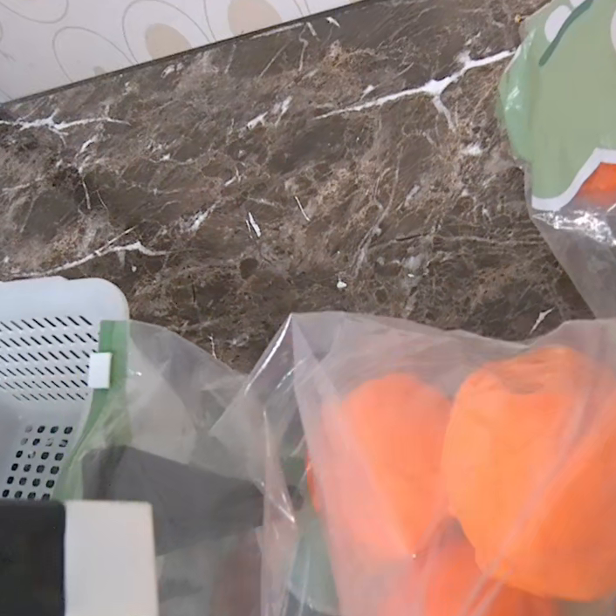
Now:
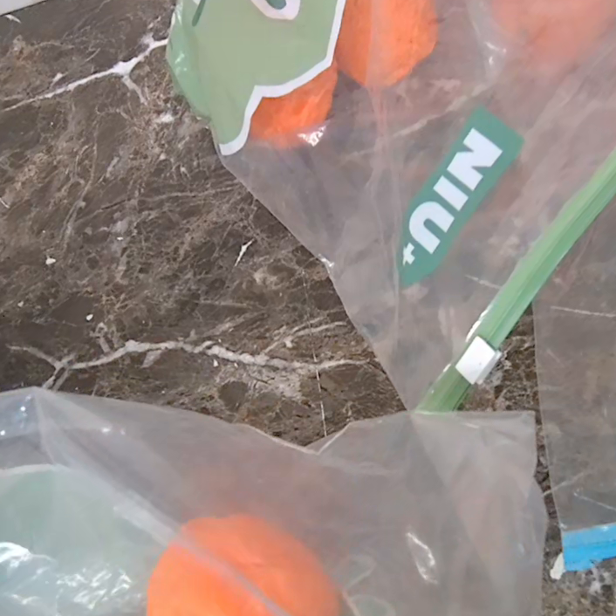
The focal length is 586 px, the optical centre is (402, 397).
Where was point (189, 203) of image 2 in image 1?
[487, 251]
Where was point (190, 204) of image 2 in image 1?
[488, 253]
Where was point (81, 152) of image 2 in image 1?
[383, 174]
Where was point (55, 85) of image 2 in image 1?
[365, 98]
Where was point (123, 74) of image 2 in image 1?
[434, 94]
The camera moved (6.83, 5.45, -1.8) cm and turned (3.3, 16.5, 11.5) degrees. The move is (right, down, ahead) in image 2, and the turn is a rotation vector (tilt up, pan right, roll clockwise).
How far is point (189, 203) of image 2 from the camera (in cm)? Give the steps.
Same point in image 1: (487, 251)
Lens distortion: small, but non-square pixels can throw off triangulation
Depth: about 36.5 cm
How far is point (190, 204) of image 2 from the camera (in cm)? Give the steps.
Same point in image 1: (488, 253)
Lens distortion: small, but non-square pixels can throw off triangulation
Depth: about 36.5 cm
